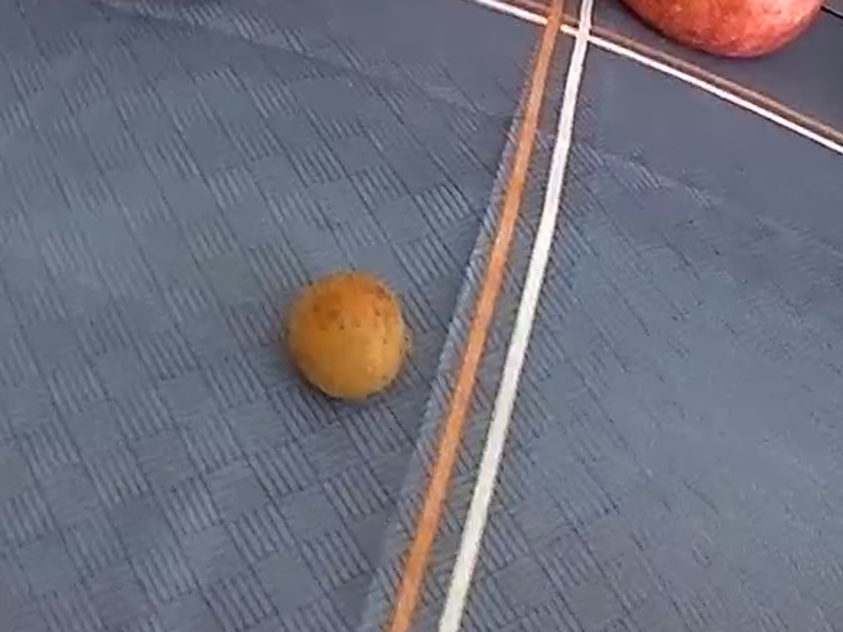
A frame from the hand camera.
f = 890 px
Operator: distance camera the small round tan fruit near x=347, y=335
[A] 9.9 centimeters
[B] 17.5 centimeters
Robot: B
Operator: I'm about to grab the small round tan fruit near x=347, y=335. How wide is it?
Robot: 2.4 centimeters
